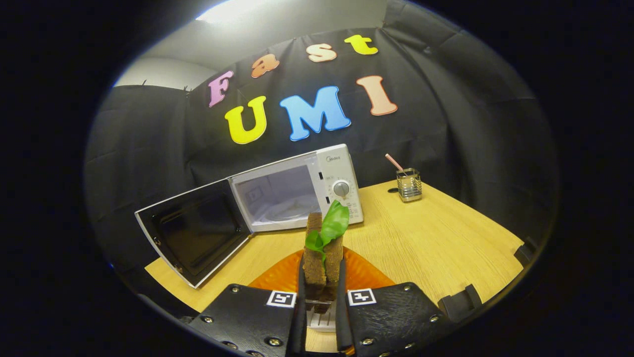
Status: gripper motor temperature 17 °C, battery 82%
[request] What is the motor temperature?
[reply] 17 °C
[request] What depth does the camera see the point seen at x=323, y=257 at?
[reply] 107 millimetres
[request] What's the distance to the orange plate seen at x=278, y=275 from the camera position?
[reply] 87 millimetres
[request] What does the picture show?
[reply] A gripper holds a brown item with a green leaf above an orange dish on a wooden table, with a white microwave behind it and colourful letters on a black backdrop.
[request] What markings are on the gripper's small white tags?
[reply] Black and white square patterns
[request] camera to the metal holder seen at x=408, y=185 longer than camera to the wooden table seen at x=437, y=243?
[reply] Yes
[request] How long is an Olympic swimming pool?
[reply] 50 metres
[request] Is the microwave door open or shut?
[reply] Open
